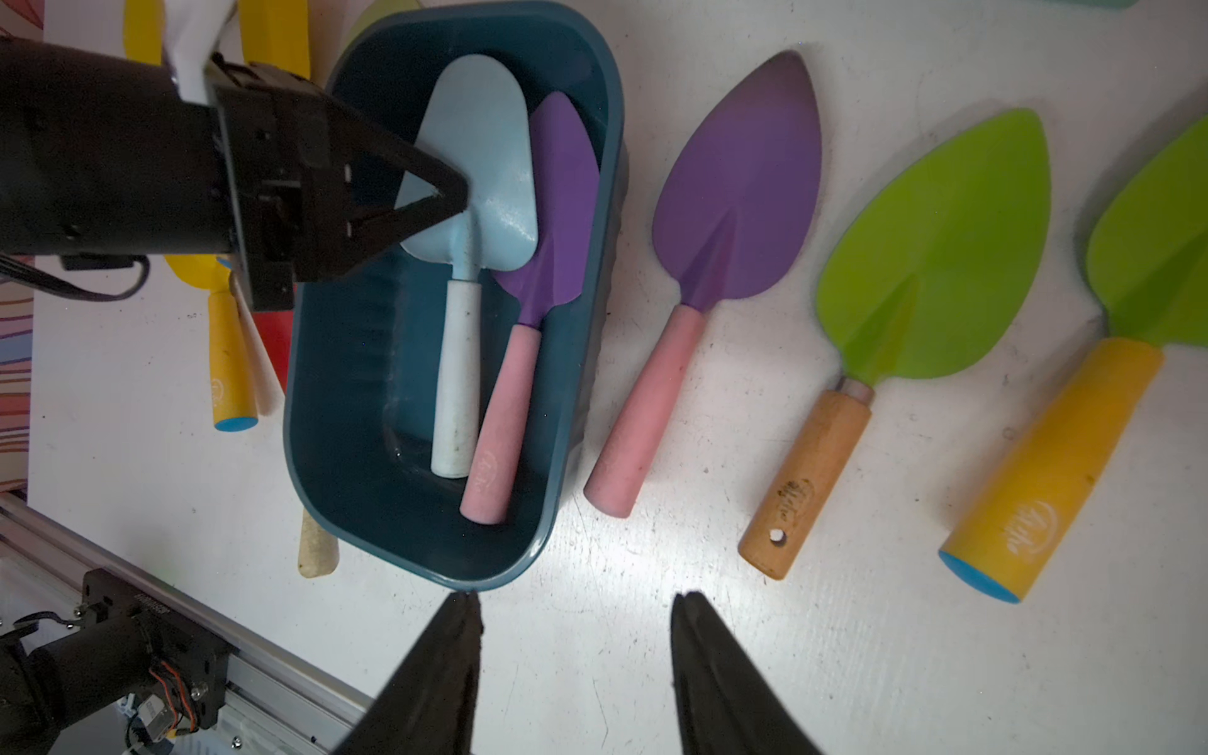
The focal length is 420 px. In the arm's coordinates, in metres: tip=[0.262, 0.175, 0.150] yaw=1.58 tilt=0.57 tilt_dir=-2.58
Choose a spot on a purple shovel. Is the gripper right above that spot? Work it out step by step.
Purple shovel: at (547, 281)
Where the gripper would land: (671, 479)
Offset right in the picture ≈ -0.068 m
Offset up in the picture ≈ 0.103 m
Picture right, in the arm's axes = (cos(yaw), sin(yaw)) = (cos(1.58), sin(1.58)) = (-0.009, 1.000)
Picture up, in the arm's axes = (-sin(yaw), cos(yaw)) = (-1.000, -0.009)
Move = offset right × picture right + offset up × picture up = -0.068 × (-0.009, 1.000) + 0.103 × (-1.000, -0.009) = (-0.102, -0.069) m
New position = tip + move = (0.262, 0.175) + (-0.102, -0.069) = (0.160, 0.106) m
Length of the move = √((-0.102)² + (-0.069)²) = 0.123 m
Lined up (within 0.02 m)? 0.123 ≥ 0.02, so no
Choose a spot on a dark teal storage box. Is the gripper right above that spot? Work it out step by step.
Dark teal storage box: at (371, 318)
Where the gripper would land: (671, 479)
Offset right in the picture ≈ -0.194 m
Offset up in the picture ≈ 0.088 m
Picture right, in the arm's axes = (cos(yaw), sin(yaw)) = (cos(1.58), sin(1.58)) = (-0.009, 1.000)
Picture up, in the arm's axes = (-sin(yaw), cos(yaw)) = (-1.000, -0.009)
Move = offset right × picture right + offset up × picture up = -0.194 × (-0.009, 1.000) + 0.088 × (-1.000, -0.009) = (-0.086, -0.195) m
New position = tip + move = (0.262, 0.175) + (-0.086, -0.195) = (0.176, -0.020) m
Length of the move = √((-0.086)² + (-0.195)²) = 0.213 m
Lined up (within 0.02 m)? 0.213 ≥ 0.02, so no
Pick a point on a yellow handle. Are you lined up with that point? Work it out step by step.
Yellow handle: at (996, 552)
Where the gripper would land: (671, 479)
Offset right in the picture ≈ 0.125 m
Offset up in the picture ≈ -0.009 m
Picture right, in the arm's axes = (cos(yaw), sin(yaw)) = (cos(1.58), sin(1.58)) = (-0.009, 1.000)
Picture up, in the arm's axes = (-sin(yaw), cos(yaw)) = (-1.000, -0.009)
Move = offset right × picture right + offset up × picture up = 0.125 × (-0.009, 1.000) + (-0.009) × (-1.000, -0.009) = (0.008, 0.125) m
New position = tip + move = (0.262, 0.175) + (0.008, 0.125) = (0.270, 0.300) m
Length of the move = √(0.008² + 0.125²) = 0.125 m
Lined up (within 0.02 m)? 0.125 ≥ 0.02, so no
